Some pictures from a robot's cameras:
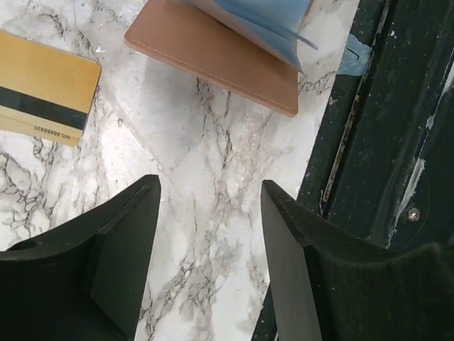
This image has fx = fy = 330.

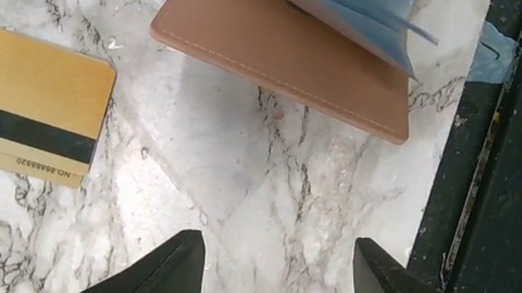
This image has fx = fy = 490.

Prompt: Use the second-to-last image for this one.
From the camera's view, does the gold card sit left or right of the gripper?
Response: left

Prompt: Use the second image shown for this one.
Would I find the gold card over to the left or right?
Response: left

